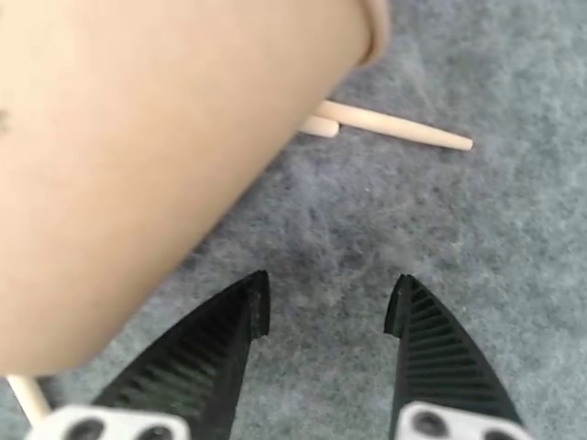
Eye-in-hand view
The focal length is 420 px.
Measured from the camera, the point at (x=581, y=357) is 15 cm away.
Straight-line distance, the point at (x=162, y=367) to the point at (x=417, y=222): 9 cm.
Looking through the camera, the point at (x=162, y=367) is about 9 cm away.
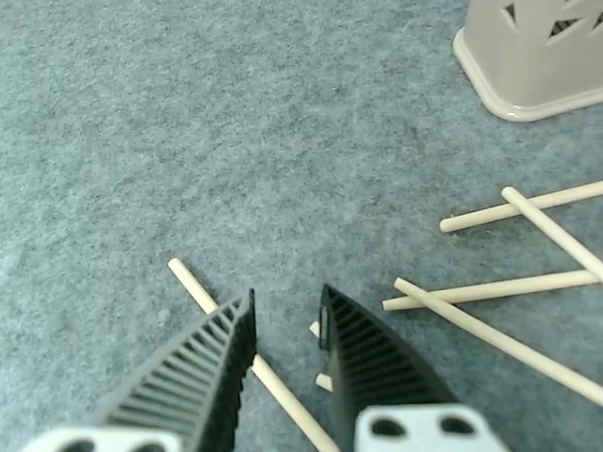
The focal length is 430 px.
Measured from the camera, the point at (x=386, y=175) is 18 cm away.
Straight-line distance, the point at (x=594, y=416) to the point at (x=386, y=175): 11 cm.
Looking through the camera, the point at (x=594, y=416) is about 13 cm away.
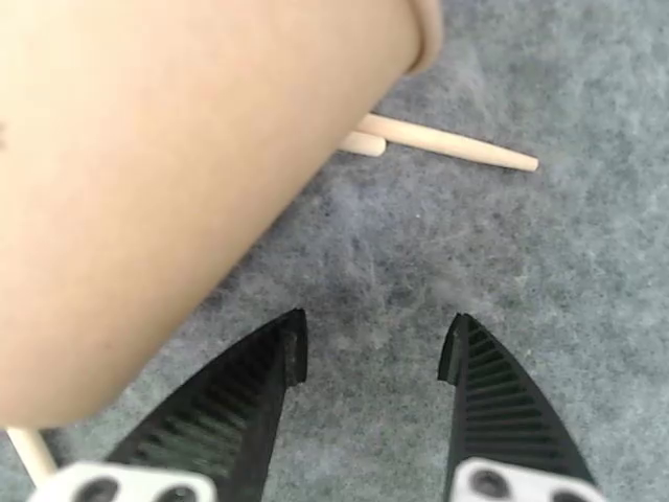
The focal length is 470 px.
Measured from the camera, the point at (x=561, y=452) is 9 cm away.
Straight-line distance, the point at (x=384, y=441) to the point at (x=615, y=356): 8 cm.
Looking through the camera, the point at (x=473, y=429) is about 10 cm away.
